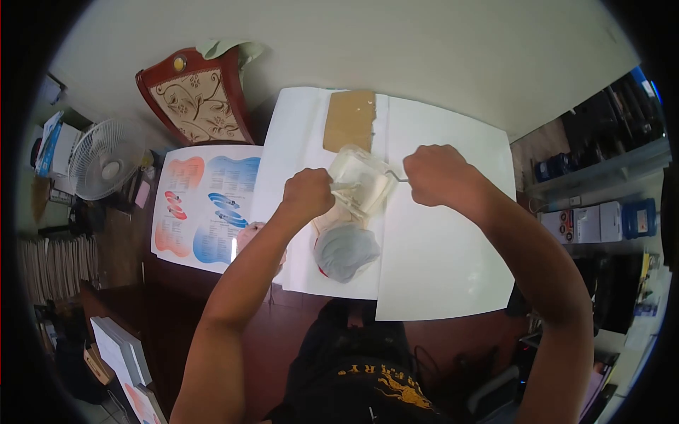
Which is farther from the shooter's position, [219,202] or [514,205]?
[219,202]

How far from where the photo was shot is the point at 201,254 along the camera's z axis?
2.369ft

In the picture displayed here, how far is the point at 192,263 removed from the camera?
0.719m

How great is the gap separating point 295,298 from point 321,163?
0.898m

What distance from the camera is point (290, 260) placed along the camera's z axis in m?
0.555

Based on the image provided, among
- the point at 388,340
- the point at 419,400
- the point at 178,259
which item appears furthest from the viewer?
the point at 178,259

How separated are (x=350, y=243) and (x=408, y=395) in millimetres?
386

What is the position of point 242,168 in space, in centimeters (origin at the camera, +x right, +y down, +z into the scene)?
(-41.4, -18.9, 78.1)

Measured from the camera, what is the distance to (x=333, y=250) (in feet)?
1.814

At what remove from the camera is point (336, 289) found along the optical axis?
1.791 feet

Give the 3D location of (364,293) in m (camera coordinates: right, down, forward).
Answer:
(0.049, 0.208, 0.552)

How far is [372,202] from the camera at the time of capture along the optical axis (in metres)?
0.552

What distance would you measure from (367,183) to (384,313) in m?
0.360

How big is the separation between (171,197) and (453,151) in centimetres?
105.5

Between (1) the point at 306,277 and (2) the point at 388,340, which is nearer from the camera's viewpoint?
(2) the point at 388,340

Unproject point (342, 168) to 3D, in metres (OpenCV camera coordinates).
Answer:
(-0.008, -0.132, 0.594)

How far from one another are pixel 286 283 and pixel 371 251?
242mm

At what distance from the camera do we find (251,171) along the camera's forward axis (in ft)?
2.586

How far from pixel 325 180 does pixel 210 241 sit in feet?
2.094

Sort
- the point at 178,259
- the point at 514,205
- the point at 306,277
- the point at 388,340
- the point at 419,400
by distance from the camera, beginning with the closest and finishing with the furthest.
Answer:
the point at 514,205 → the point at 419,400 → the point at 388,340 → the point at 306,277 → the point at 178,259

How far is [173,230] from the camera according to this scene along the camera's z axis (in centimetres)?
72.5

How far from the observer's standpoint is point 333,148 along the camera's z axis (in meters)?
0.604
